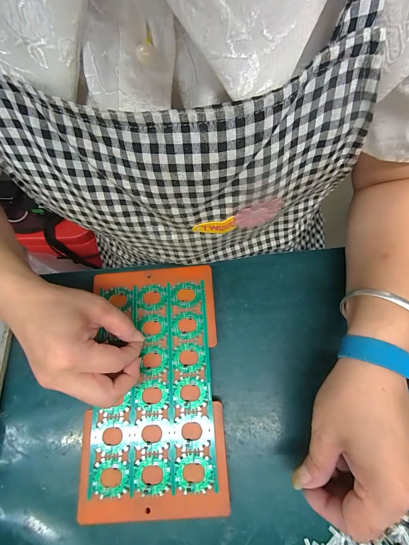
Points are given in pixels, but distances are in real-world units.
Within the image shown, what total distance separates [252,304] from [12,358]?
285mm

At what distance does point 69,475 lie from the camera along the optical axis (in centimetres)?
24.4

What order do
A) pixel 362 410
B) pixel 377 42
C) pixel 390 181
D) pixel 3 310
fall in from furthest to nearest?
pixel 390 181, pixel 3 310, pixel 362 410, pixel 377 42

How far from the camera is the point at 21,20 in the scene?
0.426 ft

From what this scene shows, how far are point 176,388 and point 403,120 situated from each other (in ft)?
0.968

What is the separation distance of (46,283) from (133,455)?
0.591ft

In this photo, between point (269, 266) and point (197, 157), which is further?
point (269, 266)

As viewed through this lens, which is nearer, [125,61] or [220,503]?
[125,61]

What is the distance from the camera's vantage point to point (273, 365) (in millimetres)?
269

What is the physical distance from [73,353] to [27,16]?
19.7cm

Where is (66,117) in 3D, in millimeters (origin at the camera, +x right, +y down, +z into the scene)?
(-80, -89, 149)

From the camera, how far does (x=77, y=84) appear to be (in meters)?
0.149

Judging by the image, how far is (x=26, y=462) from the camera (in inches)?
9.90

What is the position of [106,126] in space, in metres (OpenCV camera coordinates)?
(-0.054, -0.081, 0.144)

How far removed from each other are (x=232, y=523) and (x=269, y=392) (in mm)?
119

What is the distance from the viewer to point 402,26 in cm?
12.4

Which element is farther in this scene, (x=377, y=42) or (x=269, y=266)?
(x=269, y=266)

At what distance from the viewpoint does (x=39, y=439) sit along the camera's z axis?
10.18 inches

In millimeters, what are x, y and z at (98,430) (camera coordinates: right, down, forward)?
(-105, 156, 243)

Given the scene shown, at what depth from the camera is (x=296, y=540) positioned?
21.7cm

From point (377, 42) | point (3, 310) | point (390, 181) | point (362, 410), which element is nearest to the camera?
point (377, 42)

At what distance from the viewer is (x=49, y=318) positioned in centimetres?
19.9

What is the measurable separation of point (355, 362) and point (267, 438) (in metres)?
0.129
